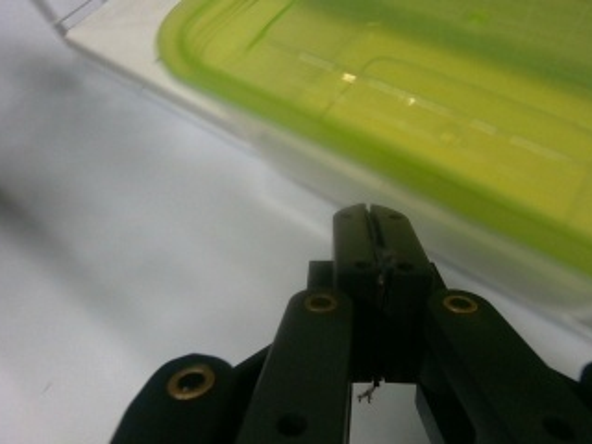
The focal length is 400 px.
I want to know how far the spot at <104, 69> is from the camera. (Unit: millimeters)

Somewhere near 217 mm.

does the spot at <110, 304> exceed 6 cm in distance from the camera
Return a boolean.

True

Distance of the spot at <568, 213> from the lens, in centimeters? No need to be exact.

Close to 12 cm.

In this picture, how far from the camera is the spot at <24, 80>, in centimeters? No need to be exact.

The camera is 22 cm from the spot at <24, 80>.

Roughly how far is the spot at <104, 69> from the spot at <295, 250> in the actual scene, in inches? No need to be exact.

That's roughly 6 in.

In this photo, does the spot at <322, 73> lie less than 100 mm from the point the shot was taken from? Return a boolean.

False

